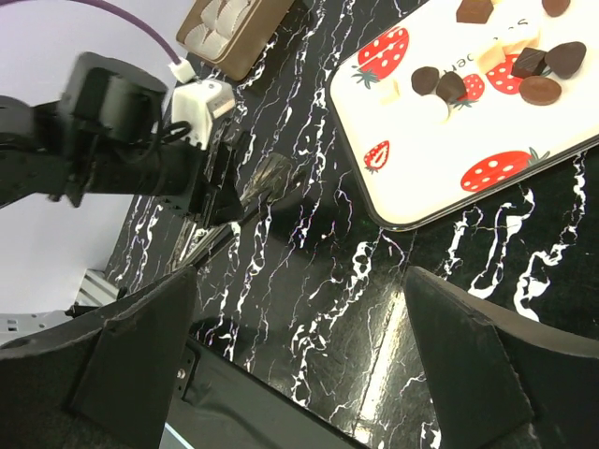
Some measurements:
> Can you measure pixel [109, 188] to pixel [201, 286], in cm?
28.0
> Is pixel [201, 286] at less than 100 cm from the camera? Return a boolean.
True
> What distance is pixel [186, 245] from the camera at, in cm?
61.0
